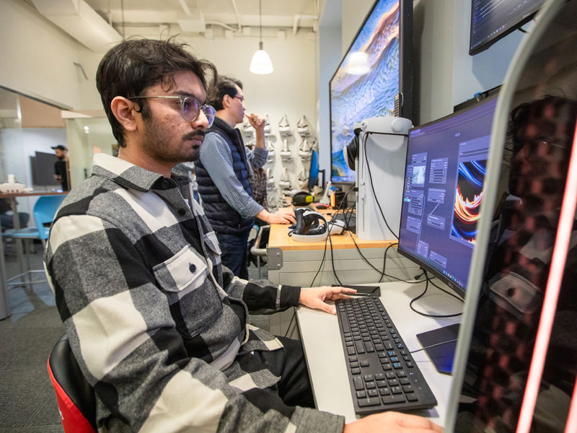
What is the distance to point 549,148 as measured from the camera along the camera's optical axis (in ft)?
0.82

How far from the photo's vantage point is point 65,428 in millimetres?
524

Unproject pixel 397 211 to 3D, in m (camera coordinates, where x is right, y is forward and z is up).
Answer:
(0.44, 1.15, 0.02)

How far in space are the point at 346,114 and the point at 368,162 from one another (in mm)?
1319

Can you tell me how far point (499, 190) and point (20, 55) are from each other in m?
5.85

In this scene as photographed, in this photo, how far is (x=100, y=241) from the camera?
545 mm

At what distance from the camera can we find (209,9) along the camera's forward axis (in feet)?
14.9

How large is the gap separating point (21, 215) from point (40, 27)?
115 inches

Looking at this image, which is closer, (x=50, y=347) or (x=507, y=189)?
(x=507, y=189)

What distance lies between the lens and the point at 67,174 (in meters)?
5.06

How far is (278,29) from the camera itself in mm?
4928

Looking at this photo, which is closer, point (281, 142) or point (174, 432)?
point (174, 432)

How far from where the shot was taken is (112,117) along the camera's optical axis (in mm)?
832

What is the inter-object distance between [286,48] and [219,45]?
1141 mm

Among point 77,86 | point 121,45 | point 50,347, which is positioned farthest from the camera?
point 77,86

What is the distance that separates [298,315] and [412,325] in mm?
314

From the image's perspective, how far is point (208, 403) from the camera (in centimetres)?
46

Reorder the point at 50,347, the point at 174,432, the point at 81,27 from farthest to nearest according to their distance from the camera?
the point at 81,27 > the point at 50,347 > the point at 174,432

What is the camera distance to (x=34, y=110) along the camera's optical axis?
206 inches

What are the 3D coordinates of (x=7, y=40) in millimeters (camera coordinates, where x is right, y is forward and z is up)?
(-3601, 3889, 2258)

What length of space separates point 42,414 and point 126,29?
567 cm

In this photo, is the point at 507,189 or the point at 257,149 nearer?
the point at 507,189

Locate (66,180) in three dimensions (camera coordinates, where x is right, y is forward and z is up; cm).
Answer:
(-369, 500, 61)
